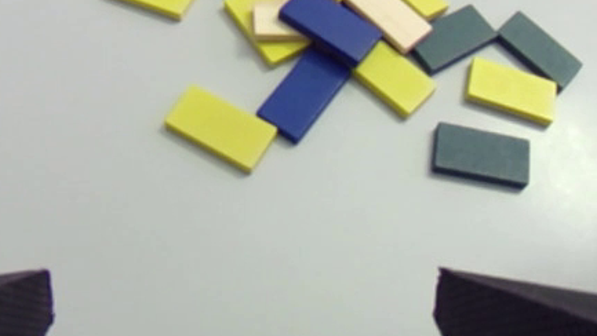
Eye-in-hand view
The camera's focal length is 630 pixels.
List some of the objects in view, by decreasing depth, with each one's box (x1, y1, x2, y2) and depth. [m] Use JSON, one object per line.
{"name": "dark green block", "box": [498, 11, 582, 88], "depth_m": 0.268}
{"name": "yellow block", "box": [353, 41, 434, 118], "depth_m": 0.263}
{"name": "yellow block", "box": [466, 56, 558, 125], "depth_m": 0.259}
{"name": "yellow block", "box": [165, 85, 277, 172], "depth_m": 0.252}

